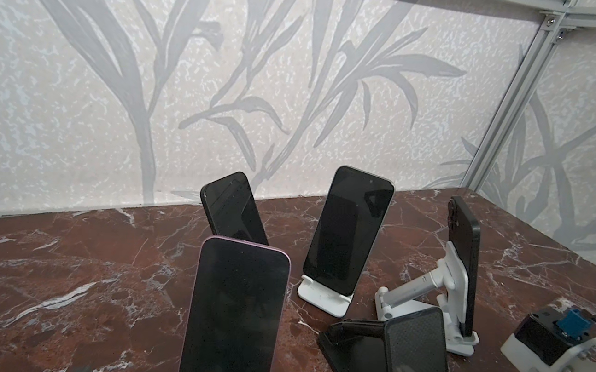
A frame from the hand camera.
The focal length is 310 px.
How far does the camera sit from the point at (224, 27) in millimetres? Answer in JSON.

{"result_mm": 492}

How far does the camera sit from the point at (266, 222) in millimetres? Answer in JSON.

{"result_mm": 551}

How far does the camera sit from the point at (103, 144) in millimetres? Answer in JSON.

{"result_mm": 474}

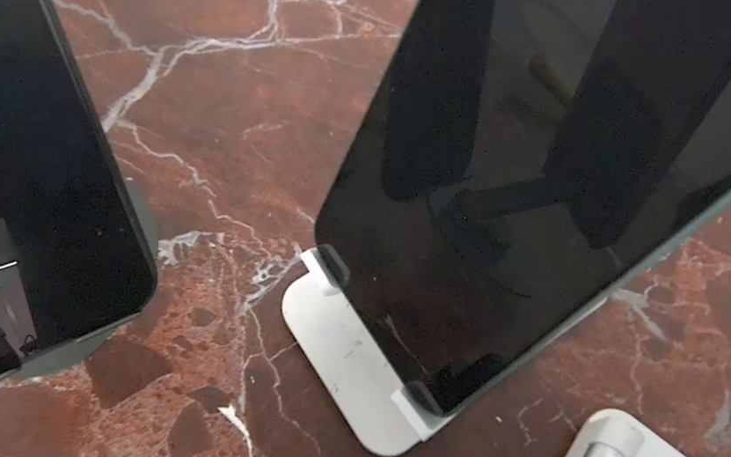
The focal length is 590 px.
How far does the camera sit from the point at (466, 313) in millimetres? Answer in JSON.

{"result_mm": 152}

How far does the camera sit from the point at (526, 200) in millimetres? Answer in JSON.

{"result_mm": 130}

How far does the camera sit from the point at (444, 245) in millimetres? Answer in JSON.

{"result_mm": 152}

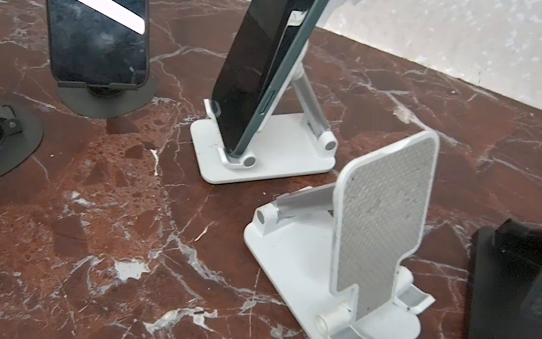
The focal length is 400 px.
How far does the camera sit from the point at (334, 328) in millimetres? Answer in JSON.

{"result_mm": 209}

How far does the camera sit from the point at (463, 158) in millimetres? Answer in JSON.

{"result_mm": 377}

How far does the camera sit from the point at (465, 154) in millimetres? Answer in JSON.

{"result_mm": 381}

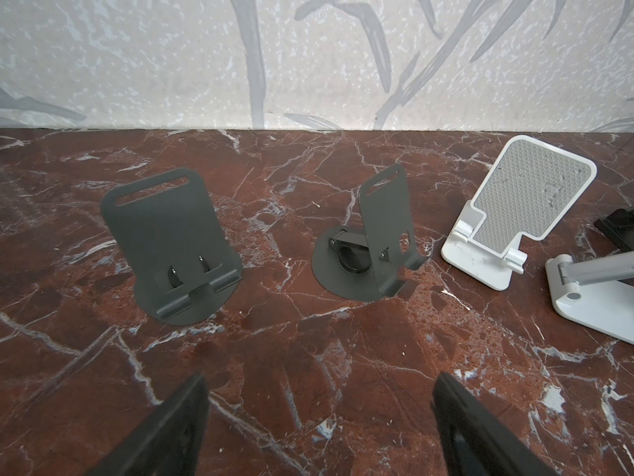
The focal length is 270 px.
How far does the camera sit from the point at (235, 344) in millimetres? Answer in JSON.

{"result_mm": 203}

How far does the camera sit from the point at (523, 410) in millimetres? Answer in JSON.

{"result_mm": 190}

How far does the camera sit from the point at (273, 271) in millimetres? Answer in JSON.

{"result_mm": 246}

